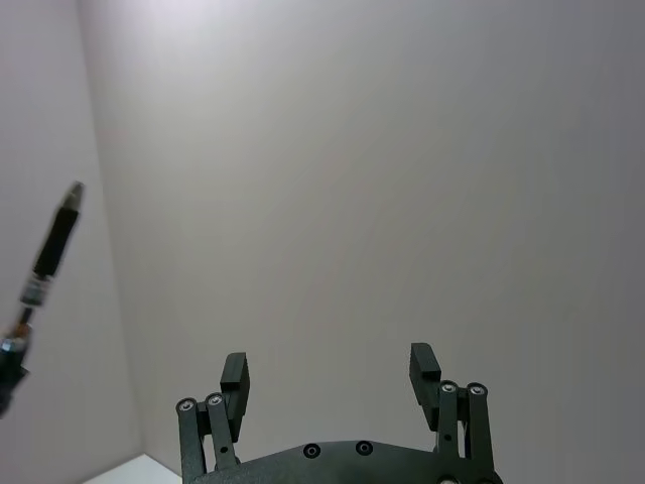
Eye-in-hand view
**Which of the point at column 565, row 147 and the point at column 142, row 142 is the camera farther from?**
The point at column 142, row 142

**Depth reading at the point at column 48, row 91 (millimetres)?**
Approximately 803 millimeters

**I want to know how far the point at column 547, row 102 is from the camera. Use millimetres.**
Approximately 274 millimeters

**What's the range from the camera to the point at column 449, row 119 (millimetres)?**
Approximately 325 millimeters

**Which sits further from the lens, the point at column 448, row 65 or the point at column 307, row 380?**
The point at column 307, row 380

